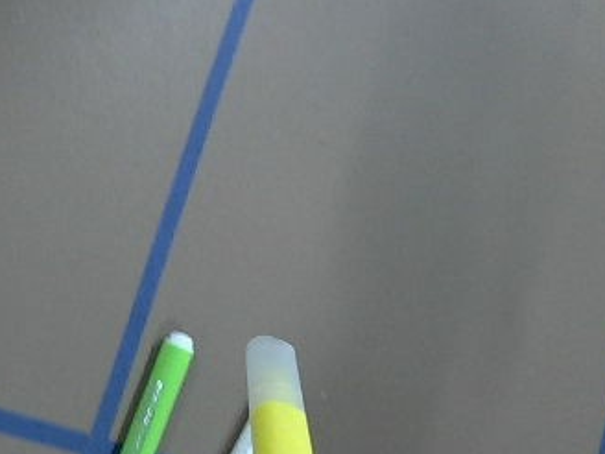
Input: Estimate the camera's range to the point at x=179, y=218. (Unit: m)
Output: The camera is 0.427 m from the point at x=179, y=218.
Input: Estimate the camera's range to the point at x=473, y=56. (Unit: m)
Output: The camera is 0.548 m from the point at x=473, y=56.
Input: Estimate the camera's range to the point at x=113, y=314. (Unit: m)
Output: The camera is 0.407 m from the point at x=113, y=314.
